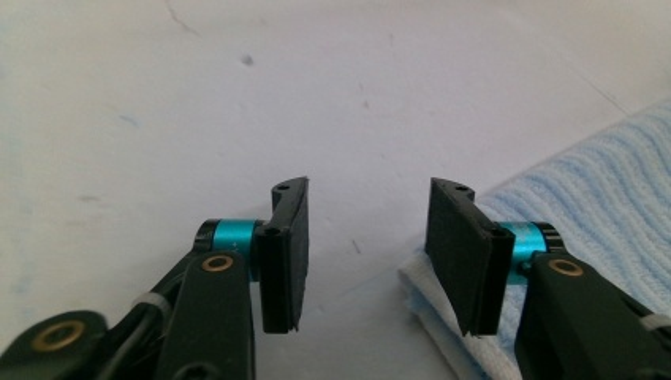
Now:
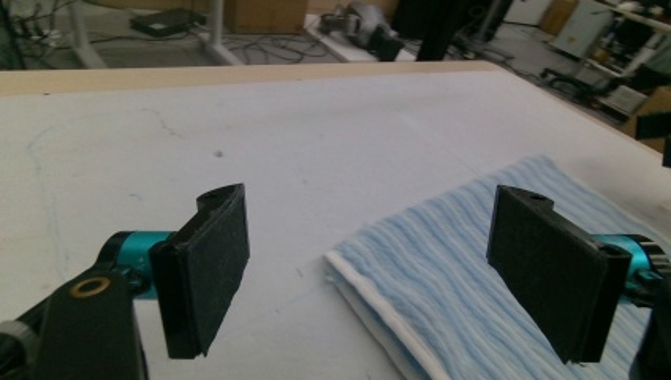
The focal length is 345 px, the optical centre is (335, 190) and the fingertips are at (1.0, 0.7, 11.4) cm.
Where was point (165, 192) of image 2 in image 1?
[171, 115]
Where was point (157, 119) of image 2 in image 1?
[165, 6]
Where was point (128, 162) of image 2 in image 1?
[123, 70]
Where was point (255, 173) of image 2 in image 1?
[297, 90]
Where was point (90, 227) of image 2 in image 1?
[65, 164]
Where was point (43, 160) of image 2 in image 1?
[6, 63]
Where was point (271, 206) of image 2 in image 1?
[318, 140]
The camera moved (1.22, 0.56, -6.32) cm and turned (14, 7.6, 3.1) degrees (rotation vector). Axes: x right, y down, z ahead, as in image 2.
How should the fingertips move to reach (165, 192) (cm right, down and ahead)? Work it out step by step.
Same point in image 1: (171, 115)
Lens distortion: small
With the camera's turn undone = (171, 115) rotated by (-14, -7.6, -3.1) degrees = (113, 209)
Disparity in x = 113 - 165 = -52 px
Pixels from centre = 113 - 335 = -222 px
Depth = (focal length × move right - pixels from centre × move ahead) / disparity = (345 × 1.22 - (-222) × (-6.32)) / (-52) = (420.9 - 1403.04) / (-52) = -982.14 / (-52) = 18.9 cm
Right of the camera = (x - centre x) × depth / focal length = (165 - 335) × 18.9 / 345 = -9.3 cm
Down from the camera = (y - centre y) × depth / focal length = (192 - 190) × 18.9 / 345 = 0.1 cm
From the fingertips = (right, down, depth) - fingertips = (-9.3, 0.1, 18.9) - (1.0, 0.7, 11.4) = (-10.3, -0.6, 7.5) cm
Would closing now pinch that exact spot? no
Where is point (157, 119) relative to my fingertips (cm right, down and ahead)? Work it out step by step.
Same point in image 1: (165, 6)
Lens distortion: small
With the camera's turn undone = (165, 6) rotated by (-14, -7.6, -3.1) degrees = (116, 104)
Disparity in x = 116 - 157 = -41 px
Pixels from centre = 116 - 335 = -219 px
Depth = (focal length × move right - pixels from centre × move ahead) / disparity = (345 × 1.22 - (-219) × (-6.32)) / (-41) = (420.9 - 1384.08) / (-41) = -963.18 / (-41) = 23.5 cm
Right of the camera = (x - centre x) × depth / focal length = (157 - 335) × 23.5 / 345 = -12.1 cm
Down from the camera = (y - centre y) × depth / focal length = (119 - 190) × 23.5 / 345 = -4.8 cm
From the fingertips = (right, down, depth) - fingertips = (-12.1, -4.8, 23.5) - (1.0, 0.7, 11.4) = (-13.1, -5.5, 12.1) cm
Would closing now pinch that exact spot? no
